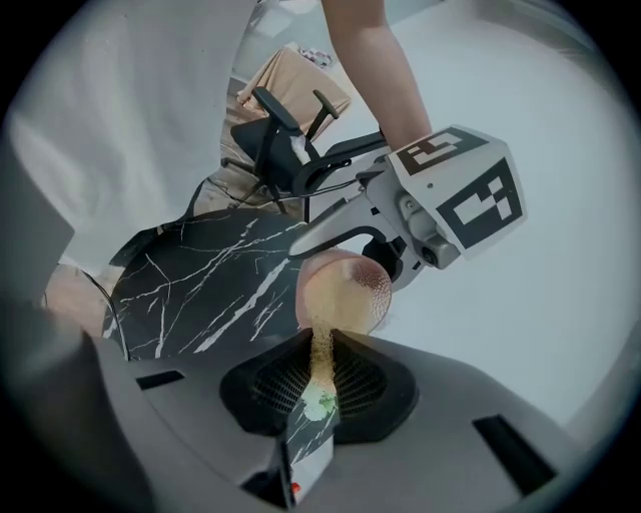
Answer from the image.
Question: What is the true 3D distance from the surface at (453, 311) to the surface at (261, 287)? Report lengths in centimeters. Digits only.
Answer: 65.3

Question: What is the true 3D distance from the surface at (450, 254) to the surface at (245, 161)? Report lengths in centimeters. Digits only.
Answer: 137.7

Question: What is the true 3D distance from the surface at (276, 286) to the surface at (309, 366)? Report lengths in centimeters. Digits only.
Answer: 28.3

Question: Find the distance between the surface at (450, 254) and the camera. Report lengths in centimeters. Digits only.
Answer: 9.6

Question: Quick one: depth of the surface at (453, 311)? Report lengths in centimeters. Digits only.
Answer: 44.4

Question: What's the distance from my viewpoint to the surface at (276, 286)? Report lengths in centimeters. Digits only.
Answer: 36.1

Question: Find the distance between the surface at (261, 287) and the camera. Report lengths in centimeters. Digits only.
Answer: 33.4

